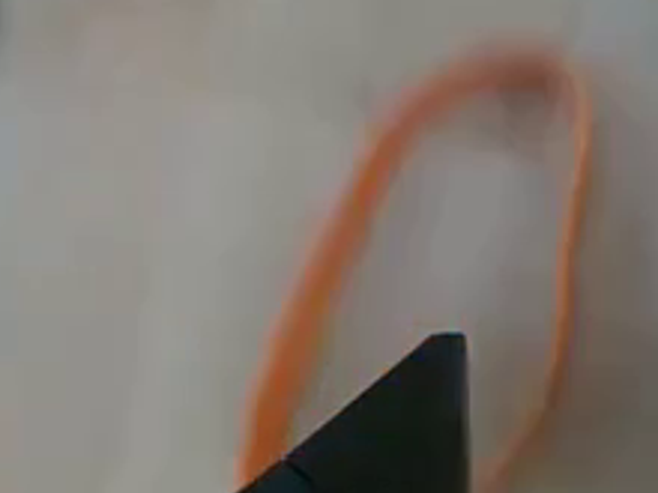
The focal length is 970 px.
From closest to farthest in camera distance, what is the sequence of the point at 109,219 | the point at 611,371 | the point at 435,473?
the point at 435,473, the point at 611,371, the point at 109,219

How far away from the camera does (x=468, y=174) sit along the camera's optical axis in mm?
118

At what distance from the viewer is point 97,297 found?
0.440ft

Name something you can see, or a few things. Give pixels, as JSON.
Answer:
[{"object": "orange rubber band", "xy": [435, 243]}]

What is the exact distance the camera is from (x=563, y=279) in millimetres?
114

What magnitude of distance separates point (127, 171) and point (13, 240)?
1.9 cm

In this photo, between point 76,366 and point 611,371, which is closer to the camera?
point 611,371

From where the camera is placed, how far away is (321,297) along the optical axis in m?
0.124

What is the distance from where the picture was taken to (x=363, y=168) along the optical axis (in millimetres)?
122

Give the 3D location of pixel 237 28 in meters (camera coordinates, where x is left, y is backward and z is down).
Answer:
(0.011, -0.128, -0.028)

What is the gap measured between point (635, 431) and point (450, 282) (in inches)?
1.12

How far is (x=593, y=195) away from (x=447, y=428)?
40 mm

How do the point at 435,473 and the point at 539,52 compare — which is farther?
the point at 539,52

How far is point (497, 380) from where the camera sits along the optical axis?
0.117m

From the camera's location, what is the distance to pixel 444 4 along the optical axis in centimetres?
11.9

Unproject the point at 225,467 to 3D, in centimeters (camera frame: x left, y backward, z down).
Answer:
(1.2, -12.8, 2.8)

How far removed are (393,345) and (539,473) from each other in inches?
0.93

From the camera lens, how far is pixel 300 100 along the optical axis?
0.410ft
